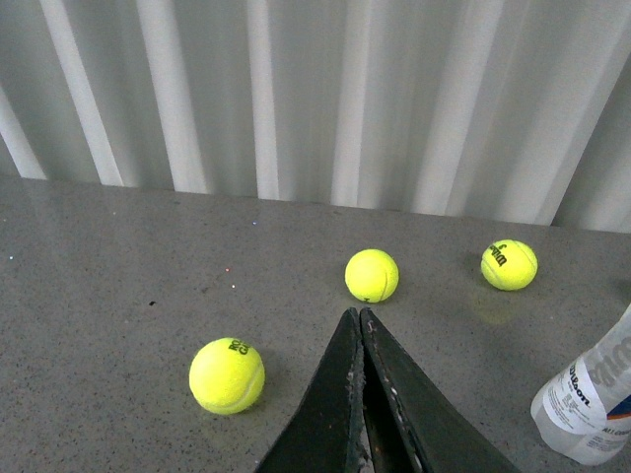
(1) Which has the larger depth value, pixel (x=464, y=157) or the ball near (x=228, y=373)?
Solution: Pixel (x=464, y=157)
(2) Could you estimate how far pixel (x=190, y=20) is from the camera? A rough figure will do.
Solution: 55cm
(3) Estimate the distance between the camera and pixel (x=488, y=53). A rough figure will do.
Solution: 54cm
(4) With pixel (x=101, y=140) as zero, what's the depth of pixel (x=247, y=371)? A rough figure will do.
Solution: -32cm
